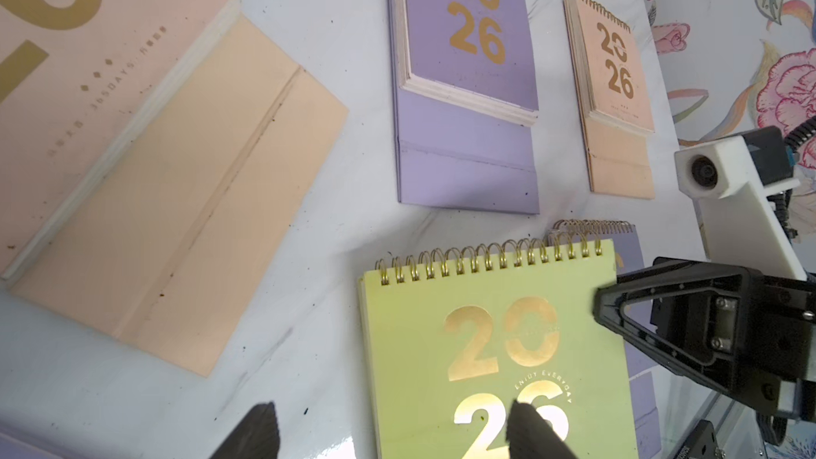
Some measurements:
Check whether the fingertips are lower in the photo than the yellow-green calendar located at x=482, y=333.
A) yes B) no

A

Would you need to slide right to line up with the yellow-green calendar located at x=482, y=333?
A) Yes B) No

A

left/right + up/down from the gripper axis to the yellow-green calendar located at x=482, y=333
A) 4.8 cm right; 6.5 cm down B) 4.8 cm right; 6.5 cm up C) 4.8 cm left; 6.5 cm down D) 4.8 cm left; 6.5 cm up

A

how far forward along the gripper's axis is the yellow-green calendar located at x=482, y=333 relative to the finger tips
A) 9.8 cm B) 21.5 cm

A

